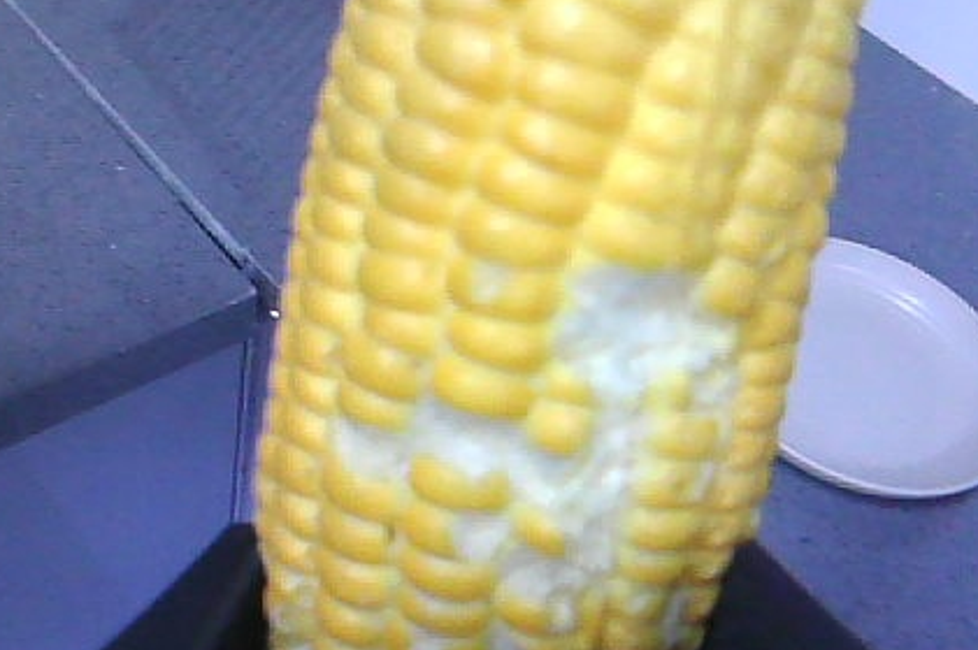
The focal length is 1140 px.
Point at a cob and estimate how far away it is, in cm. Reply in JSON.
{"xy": [574, 145], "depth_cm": 8.2}
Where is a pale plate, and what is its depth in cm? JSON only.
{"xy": [904, 393], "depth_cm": 66.2}
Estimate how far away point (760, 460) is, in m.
0.10
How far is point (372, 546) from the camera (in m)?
0.09
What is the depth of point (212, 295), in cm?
61.5
